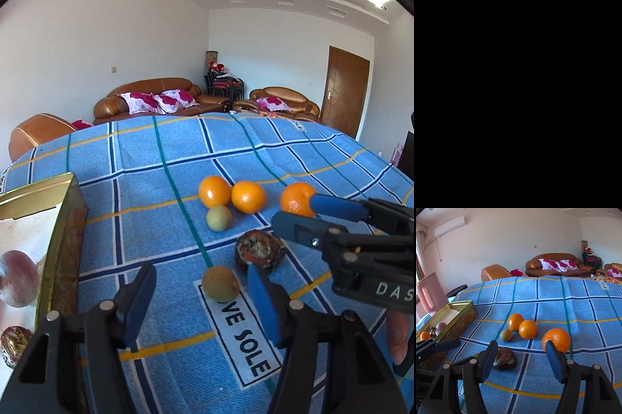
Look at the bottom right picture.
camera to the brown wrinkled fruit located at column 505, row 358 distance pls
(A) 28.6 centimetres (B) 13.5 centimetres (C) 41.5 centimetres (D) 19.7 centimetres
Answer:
(B) 13.5 centimetres
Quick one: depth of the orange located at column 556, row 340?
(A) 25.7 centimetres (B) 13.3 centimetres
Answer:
(B) 13.3 centimetres
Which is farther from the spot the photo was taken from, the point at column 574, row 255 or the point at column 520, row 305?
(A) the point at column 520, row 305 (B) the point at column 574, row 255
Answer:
(B) the point at column 574, row 255
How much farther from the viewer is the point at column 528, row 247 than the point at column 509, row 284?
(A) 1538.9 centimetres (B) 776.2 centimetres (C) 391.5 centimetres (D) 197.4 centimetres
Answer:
(D) 197.4 centimetres
